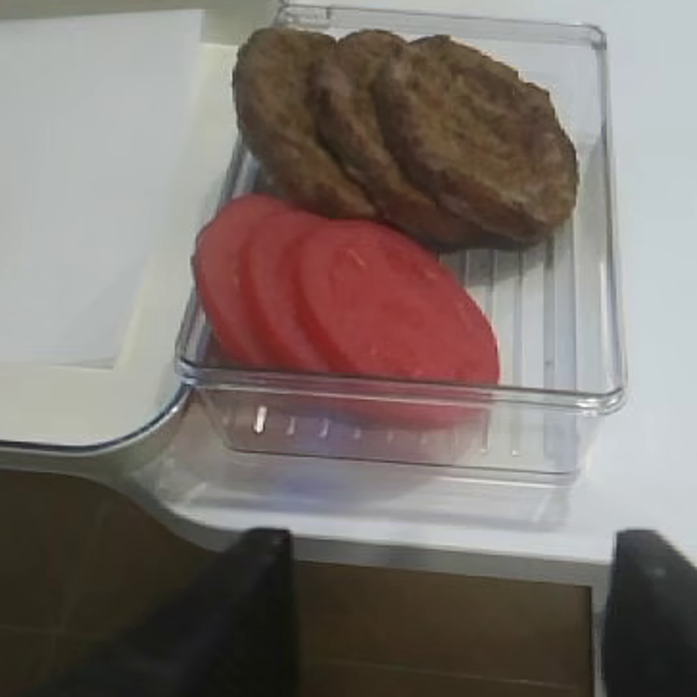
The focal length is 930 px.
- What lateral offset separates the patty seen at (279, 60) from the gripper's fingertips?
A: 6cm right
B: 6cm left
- B
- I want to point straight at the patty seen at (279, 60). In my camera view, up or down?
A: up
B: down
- A
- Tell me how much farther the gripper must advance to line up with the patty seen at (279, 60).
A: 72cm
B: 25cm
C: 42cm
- B
